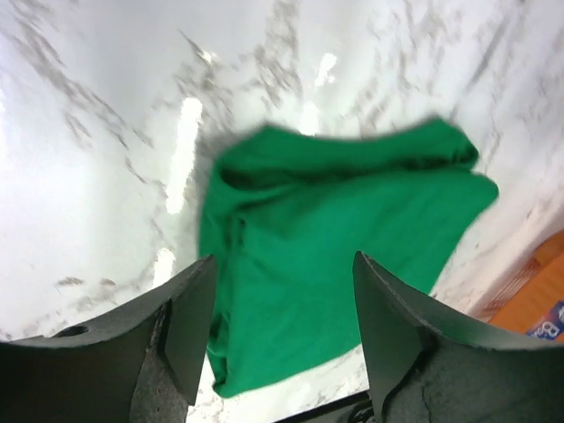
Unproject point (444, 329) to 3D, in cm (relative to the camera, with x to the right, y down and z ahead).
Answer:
(3.2, 2.4, 7.0)

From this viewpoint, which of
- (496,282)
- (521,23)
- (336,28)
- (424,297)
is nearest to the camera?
(424,297)

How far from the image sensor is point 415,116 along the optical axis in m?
0.243

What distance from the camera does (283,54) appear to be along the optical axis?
0.581 feet

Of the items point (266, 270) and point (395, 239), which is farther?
point (395, 239)

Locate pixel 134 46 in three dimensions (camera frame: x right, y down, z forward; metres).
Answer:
(-0.061, -0.068, 0.148)

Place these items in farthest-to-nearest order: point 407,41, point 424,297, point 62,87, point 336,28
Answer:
1. point 407,41
2. point 336,28
3. point 62,87
4. point 424,297

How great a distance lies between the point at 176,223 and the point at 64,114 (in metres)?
0.084

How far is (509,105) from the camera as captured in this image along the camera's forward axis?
10.99 inches

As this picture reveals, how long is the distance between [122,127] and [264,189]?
77 mm

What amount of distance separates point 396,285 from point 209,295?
0.207ft

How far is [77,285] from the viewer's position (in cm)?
21.1

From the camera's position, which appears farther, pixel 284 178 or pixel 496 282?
pixel 496 282

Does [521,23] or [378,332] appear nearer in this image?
[378,332]

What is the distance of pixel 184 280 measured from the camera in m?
0.107

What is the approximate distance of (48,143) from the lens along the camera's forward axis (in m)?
0.157

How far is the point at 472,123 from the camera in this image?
0.897 feet

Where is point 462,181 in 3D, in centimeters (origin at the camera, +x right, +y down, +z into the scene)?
(13.4, -2.2, 26.2)

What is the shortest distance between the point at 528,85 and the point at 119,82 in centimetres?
29.2

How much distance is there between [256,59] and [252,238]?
0.303 feet

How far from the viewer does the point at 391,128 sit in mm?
240

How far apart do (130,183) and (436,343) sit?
167 mm

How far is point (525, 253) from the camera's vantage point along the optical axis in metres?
0.508
